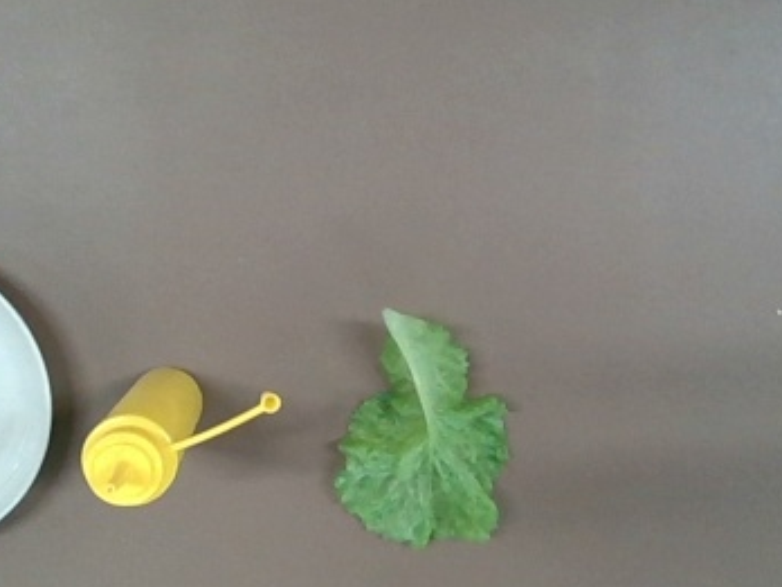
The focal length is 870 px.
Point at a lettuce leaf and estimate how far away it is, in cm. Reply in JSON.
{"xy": [425, 446], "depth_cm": 56.4}
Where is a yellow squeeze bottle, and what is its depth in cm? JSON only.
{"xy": [131, 450], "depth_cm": 42.5}
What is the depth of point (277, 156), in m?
0.55
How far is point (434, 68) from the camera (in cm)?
55.1
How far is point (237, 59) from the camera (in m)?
0.54
